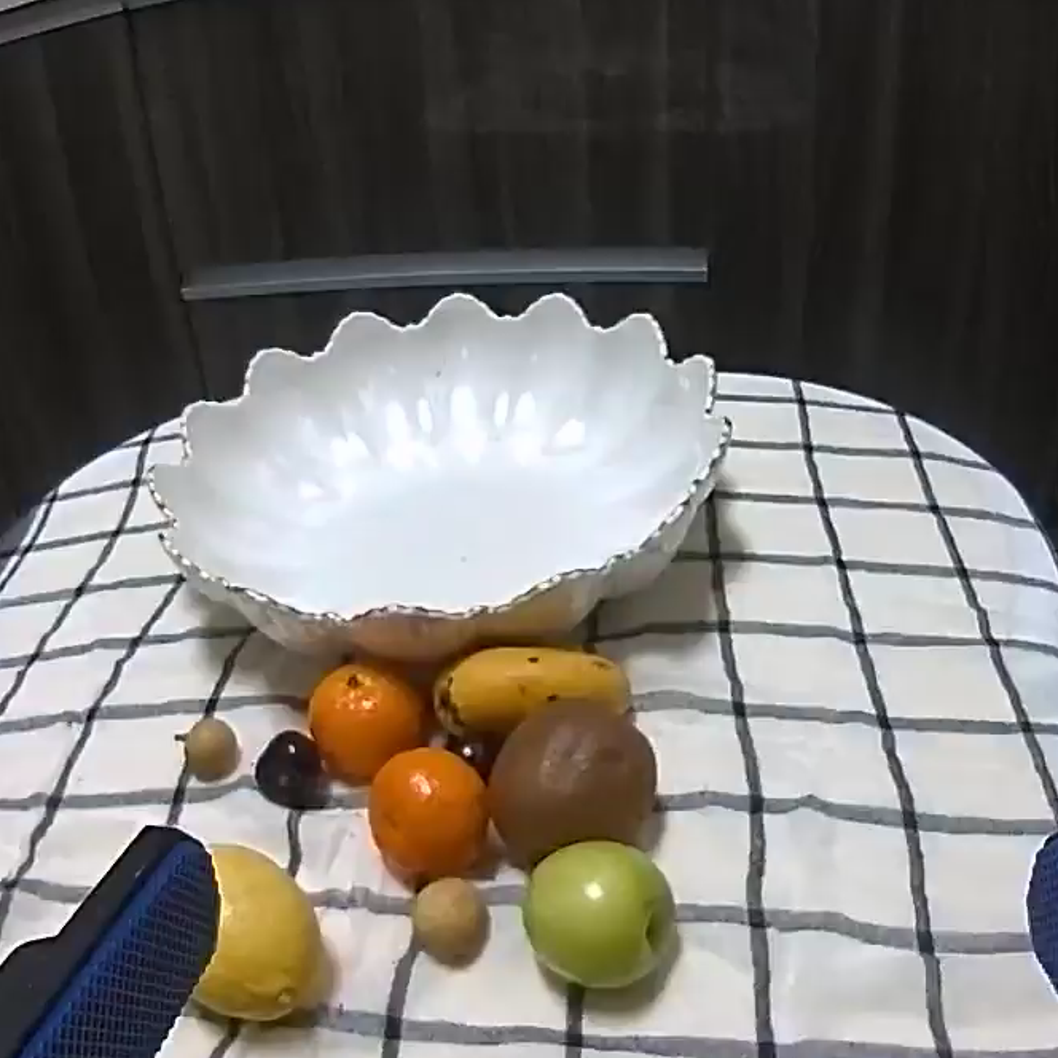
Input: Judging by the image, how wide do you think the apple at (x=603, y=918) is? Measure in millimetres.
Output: 48
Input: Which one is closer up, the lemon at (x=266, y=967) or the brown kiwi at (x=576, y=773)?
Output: lemon
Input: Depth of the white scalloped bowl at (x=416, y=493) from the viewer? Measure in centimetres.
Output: 54.6
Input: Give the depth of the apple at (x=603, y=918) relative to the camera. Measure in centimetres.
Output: 28.7
